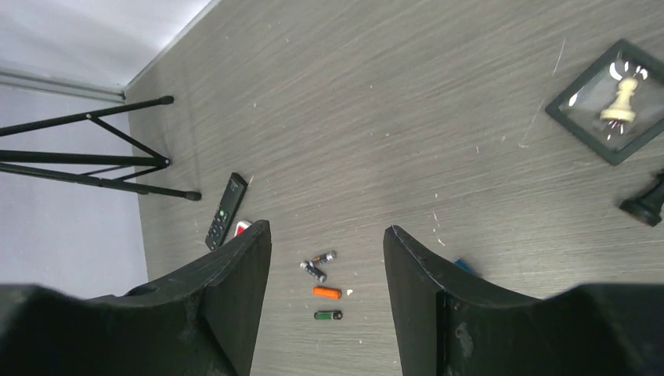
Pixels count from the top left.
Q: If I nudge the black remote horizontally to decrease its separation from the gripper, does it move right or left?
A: right
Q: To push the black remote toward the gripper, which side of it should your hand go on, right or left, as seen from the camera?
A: left
